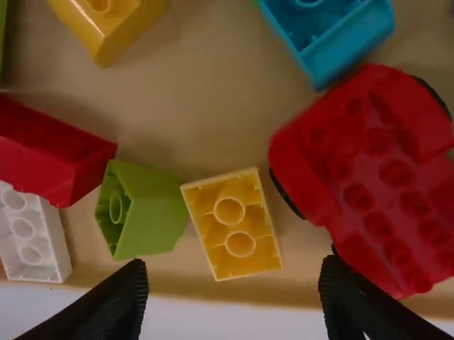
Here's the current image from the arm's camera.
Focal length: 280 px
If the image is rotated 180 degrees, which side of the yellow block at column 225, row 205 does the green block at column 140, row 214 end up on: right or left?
Right.
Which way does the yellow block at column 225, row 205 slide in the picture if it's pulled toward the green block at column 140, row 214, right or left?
Left.
